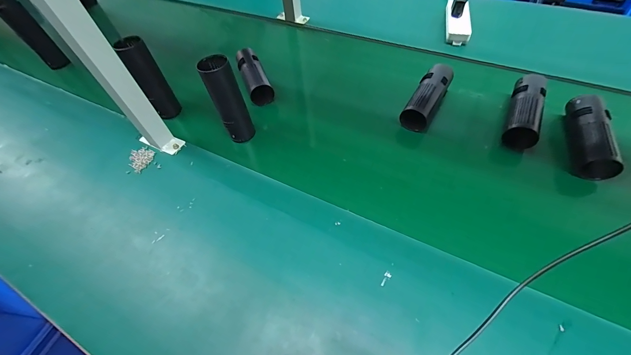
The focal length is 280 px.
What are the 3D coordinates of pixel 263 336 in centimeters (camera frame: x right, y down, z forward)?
(-6.8, 20.7, 36.6)

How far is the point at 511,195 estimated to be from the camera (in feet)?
1.769

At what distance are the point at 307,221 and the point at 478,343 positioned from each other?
0.920 ft

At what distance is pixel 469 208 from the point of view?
57.5cm

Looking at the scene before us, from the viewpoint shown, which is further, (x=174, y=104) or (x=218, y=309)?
(x=174, y=104)

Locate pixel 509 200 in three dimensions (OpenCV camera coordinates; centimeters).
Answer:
(37.3, 4.5, 54.0)

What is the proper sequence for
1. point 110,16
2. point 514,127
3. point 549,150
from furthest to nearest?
point 110,16 → point 549,150 → point 514,127

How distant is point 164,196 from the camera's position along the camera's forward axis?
0.499 meters

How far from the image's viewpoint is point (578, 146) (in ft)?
1.626

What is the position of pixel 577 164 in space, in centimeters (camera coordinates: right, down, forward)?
(45.4, -2.3, 48.8)

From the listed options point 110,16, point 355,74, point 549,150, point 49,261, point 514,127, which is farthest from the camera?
point 110,16

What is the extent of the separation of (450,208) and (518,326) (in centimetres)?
26.9

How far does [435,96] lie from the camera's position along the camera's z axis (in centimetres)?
56.4

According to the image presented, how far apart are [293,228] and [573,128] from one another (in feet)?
1.800

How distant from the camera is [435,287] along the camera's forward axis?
39.2 centimetres

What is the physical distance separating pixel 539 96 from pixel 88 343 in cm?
83.7

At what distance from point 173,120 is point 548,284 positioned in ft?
3.012

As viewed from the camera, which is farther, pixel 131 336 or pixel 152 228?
pixel 152 228

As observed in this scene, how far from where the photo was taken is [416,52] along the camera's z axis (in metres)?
0.725

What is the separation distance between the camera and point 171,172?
21.06 inches

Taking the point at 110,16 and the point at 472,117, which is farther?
the point at 110,16

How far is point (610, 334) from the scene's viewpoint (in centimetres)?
35.0

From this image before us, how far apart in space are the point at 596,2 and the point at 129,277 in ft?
6.612
